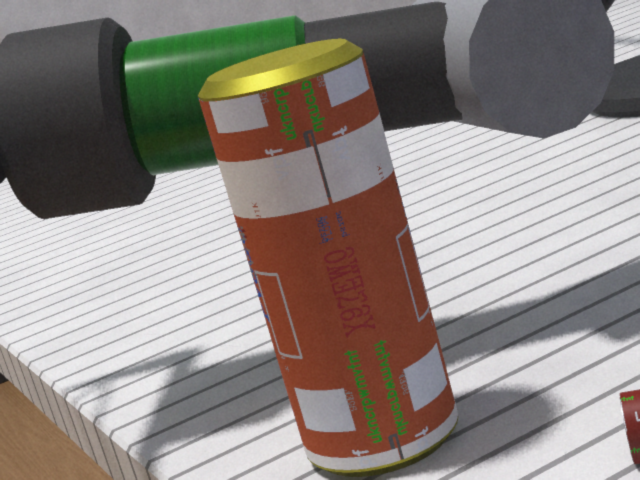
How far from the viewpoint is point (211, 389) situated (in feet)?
1.694

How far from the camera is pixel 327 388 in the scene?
0.393 metres

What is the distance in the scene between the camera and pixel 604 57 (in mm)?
441

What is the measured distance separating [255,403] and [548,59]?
172mm

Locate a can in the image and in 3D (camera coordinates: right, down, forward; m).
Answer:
[331, 256], at (0.003, 0.005, 0.379)

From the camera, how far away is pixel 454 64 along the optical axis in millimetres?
436

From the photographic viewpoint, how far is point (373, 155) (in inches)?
15.03

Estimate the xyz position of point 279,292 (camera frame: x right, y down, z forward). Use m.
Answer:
(-0.013, 0.016, 0.389)

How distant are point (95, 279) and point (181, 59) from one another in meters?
0.313

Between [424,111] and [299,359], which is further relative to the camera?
[424,111]

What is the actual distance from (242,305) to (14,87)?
0.204m

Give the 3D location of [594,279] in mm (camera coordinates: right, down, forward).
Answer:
(113, 16, 518)

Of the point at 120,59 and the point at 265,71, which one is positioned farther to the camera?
the point at 120,59

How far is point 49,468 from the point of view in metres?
2.429

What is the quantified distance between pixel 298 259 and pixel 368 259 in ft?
0.070

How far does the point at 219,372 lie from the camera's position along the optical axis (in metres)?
0.533

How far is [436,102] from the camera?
0.449m

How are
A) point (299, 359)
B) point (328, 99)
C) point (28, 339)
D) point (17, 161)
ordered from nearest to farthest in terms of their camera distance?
1. point (328, 99)
2. point (299, 359)
3. point (17, 161)
4. point (28, 339)
